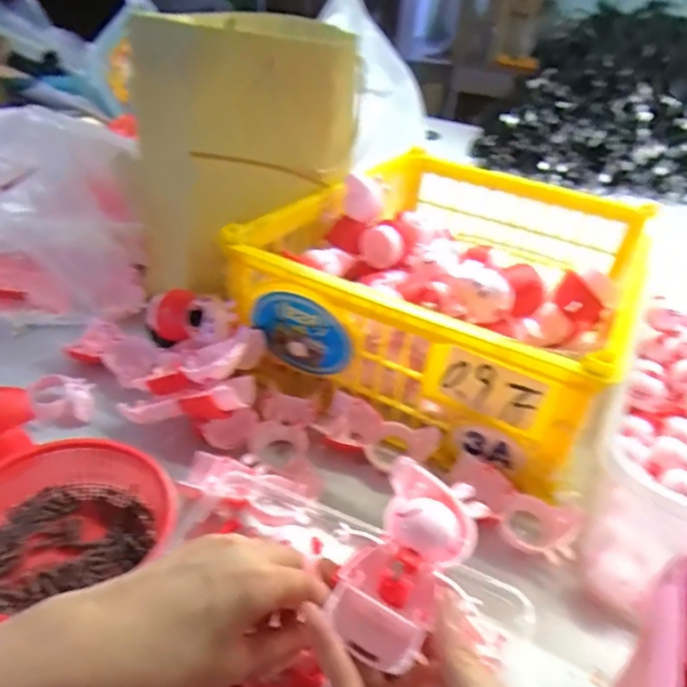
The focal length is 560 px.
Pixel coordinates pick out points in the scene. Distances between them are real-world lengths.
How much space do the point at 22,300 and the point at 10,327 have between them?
41 mm

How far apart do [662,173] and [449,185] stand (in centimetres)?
64.9

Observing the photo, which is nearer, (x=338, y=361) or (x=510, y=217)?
(x=338, y=361)

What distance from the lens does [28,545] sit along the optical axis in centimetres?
38.4

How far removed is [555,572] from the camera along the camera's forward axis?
41.3 centimetres

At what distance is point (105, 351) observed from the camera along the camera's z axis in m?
0.567

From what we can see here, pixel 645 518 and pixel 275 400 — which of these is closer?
pixel 645 518

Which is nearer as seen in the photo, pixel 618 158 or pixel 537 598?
pixel 537 598

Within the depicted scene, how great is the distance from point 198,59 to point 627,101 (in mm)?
1043

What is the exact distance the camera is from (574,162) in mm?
1294

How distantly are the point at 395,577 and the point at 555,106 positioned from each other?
49.96 inches

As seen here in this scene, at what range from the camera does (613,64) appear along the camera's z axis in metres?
1.208

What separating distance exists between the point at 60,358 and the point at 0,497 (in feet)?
0.648

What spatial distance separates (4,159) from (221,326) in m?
0.310

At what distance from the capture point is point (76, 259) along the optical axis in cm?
62.0

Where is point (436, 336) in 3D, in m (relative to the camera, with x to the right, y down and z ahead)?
(0.074, -0.005, 0.449)

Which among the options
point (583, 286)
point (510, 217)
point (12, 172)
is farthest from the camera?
point (510, 217)

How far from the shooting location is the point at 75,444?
16.36 inches

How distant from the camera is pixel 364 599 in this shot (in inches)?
10.79

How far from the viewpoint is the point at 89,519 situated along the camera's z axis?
406mm

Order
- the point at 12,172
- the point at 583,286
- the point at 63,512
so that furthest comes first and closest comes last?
1. the point at 12,172
2. the point at 583,286
3. the point at 63,512

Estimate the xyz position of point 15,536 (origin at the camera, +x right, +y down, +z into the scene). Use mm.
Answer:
(-224, 132, 386)

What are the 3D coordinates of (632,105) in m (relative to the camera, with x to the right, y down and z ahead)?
(0.625, -0.515, 1.220)
